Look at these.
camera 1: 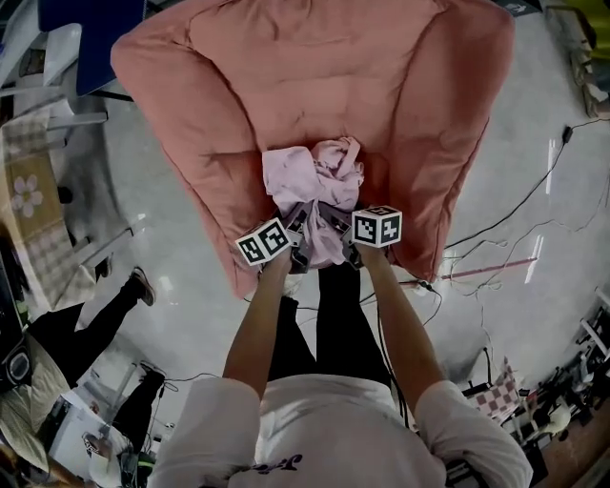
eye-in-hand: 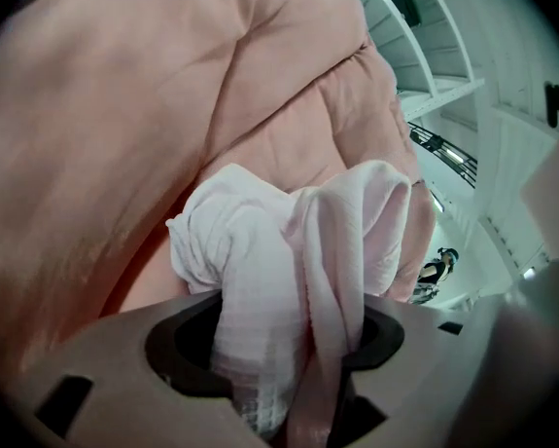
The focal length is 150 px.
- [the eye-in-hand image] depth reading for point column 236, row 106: 132 millimeters.
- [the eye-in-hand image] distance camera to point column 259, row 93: 135 millimeters.
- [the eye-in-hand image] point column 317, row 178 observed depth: 247 millimeters.
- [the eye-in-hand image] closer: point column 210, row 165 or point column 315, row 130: Point column 210, row 165.
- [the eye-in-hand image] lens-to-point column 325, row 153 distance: 235 millimeters.
